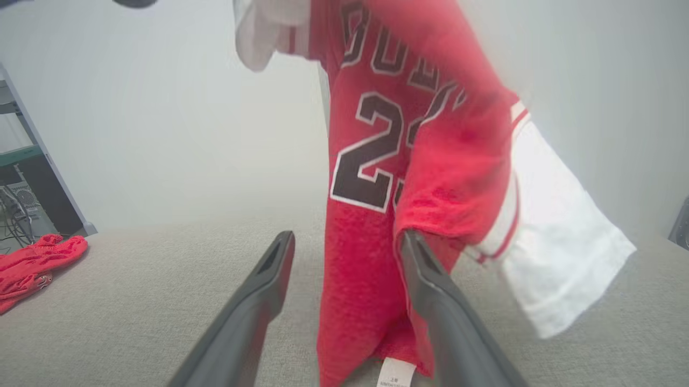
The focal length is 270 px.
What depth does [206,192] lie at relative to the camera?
840 millimetres

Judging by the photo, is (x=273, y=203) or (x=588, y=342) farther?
(x=273, y=203)

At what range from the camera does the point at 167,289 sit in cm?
31.8

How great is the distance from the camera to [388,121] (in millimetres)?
172

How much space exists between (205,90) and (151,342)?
2.197ft

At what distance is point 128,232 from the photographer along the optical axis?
51.6 cm

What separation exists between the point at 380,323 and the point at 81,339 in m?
0.312

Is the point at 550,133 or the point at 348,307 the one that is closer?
the point at 348,307

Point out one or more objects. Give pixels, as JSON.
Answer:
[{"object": "red cloth", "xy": [37, 264]}, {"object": "lettering", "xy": [380, 51]}]

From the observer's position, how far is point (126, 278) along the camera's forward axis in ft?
1.154

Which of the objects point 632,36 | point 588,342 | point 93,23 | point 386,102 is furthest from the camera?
point 93,23

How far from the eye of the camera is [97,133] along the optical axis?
785 millimetres

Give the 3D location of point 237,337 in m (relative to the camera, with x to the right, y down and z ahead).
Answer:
(-0.025, 0.029, 0.062)

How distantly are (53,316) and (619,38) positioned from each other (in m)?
1.110

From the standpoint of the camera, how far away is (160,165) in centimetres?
81.5

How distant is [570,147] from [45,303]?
1.063 m

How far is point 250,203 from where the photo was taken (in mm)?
842

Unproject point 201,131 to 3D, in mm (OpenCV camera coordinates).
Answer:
(-410, -240, 755)
